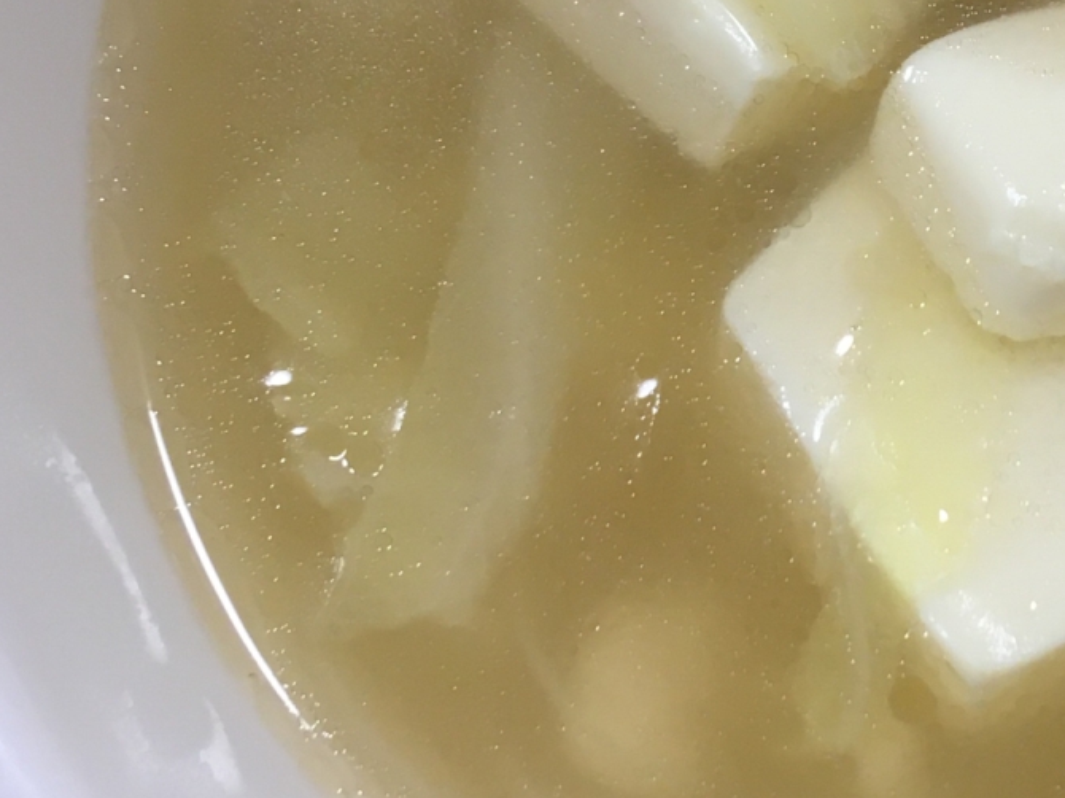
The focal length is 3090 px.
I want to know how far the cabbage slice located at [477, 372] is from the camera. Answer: 16.6cm
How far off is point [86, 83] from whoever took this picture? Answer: 15.9cm
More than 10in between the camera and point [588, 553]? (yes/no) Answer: No
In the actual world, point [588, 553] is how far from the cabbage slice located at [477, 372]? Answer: 1.1cm
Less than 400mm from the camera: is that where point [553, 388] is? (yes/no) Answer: Yes
